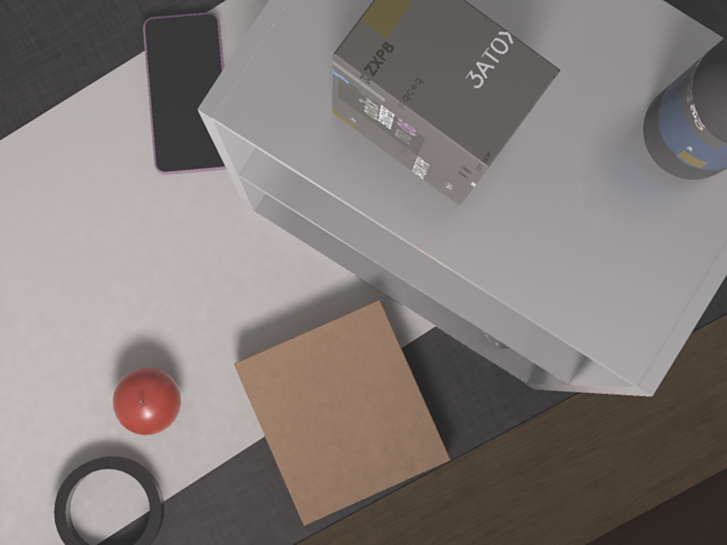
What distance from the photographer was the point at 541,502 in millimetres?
1987

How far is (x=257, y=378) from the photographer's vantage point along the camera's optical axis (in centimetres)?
126.6

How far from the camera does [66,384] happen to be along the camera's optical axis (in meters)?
1.30

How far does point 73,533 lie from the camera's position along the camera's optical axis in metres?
1.28

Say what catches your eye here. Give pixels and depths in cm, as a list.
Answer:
- box (341, 412): 126.6 cm
- phone (182, 88): 131.8 cm

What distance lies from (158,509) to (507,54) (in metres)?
0.71

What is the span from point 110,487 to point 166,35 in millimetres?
424

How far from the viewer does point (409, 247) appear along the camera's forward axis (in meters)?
1.07

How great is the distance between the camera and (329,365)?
49.95 inches

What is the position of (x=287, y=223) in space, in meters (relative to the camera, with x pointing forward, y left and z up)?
(1.309, 0.071, 0.046)

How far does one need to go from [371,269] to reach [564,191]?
482mm

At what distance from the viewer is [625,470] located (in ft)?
6.54

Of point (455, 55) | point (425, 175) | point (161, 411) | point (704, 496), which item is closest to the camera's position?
point (455, 55)

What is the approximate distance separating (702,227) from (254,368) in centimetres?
53.3

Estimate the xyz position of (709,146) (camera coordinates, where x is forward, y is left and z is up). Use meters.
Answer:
(0.749, -0.185, 0.067)

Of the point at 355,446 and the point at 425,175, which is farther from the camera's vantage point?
the point at 355,446

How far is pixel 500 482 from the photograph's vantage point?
1988 millimetres

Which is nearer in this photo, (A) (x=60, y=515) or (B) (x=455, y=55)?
(B) (x=455, y=55)
